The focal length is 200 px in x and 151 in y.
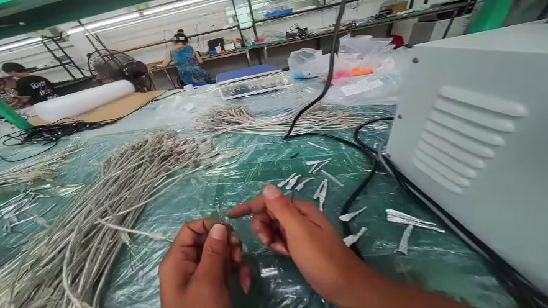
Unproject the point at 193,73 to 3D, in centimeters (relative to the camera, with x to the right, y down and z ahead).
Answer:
(-100.2, -134.8, 220.9)

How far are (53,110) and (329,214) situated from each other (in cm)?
139.5

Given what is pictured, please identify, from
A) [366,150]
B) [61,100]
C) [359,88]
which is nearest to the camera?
[366,150]

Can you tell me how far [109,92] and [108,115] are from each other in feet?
1.029

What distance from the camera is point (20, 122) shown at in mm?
735

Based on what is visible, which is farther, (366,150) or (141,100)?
(141,100)

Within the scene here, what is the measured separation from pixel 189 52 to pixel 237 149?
235.6 centimetres

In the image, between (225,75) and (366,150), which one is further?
(225,75)

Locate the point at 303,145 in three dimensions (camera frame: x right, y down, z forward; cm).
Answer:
(6.3, -2.7, 47.5)

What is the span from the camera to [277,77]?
80.0 cm

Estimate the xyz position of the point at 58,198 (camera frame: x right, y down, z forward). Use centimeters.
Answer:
(-50.4, 14.7, 39.0)

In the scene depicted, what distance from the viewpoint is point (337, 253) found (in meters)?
0.189

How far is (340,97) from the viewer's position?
0.657 m

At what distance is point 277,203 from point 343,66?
874 mm

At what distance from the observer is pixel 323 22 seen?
8.739 ft

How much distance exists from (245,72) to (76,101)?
982mm

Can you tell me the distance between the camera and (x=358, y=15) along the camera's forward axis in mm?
2799

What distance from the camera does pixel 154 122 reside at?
2.284ft

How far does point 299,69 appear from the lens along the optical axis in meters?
0.837

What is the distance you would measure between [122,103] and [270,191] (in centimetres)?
124.1

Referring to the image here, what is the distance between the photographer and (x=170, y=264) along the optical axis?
171 millimetres

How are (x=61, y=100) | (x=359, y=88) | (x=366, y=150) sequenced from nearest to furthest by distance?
(x=366, y=150), (x=359, y=88), (x=61, y=100)
